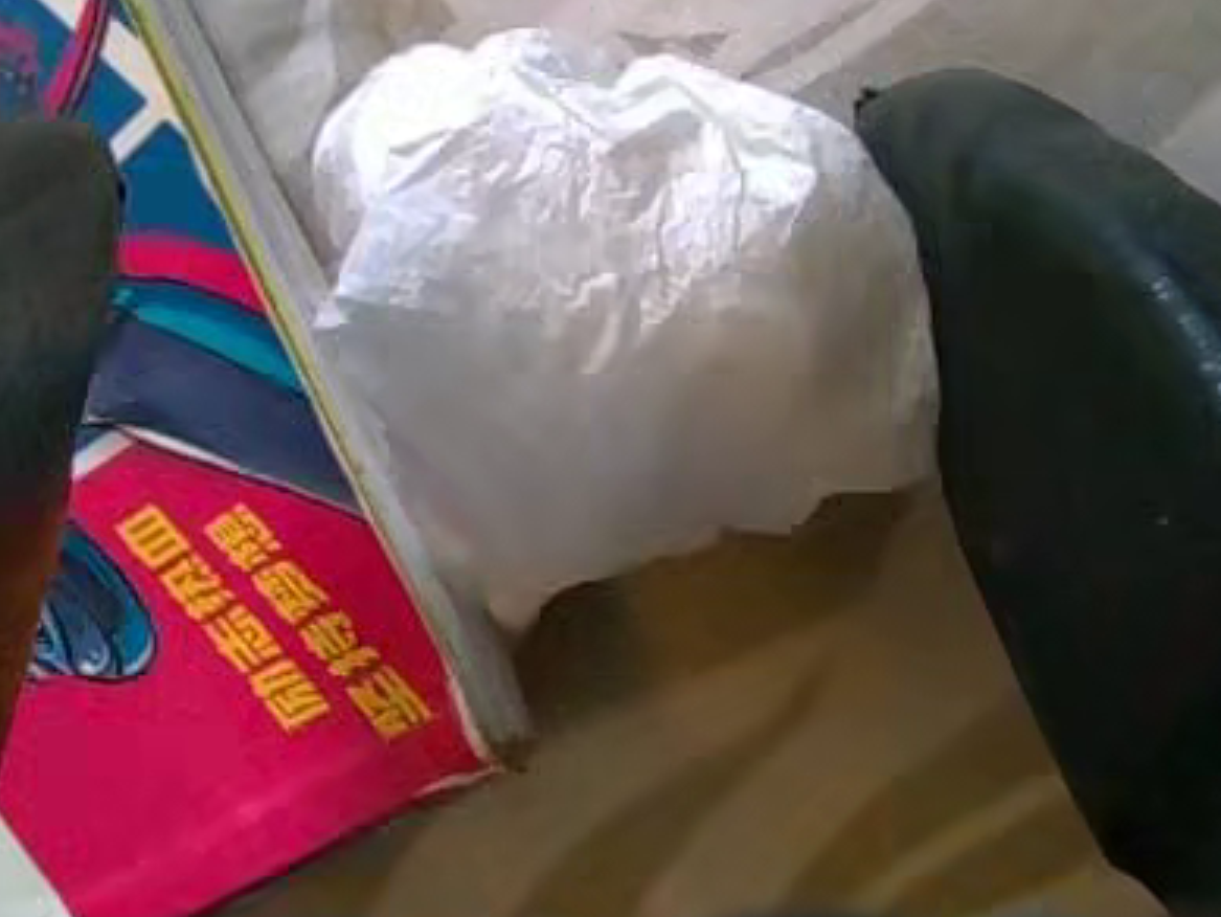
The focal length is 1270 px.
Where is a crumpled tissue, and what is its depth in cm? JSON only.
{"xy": [616, 306], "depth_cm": 8.5}
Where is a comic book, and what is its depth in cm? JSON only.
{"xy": [221, 419], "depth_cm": 11.7}
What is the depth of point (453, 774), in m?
0.107
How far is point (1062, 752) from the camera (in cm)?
7.8
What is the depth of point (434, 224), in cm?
8.6
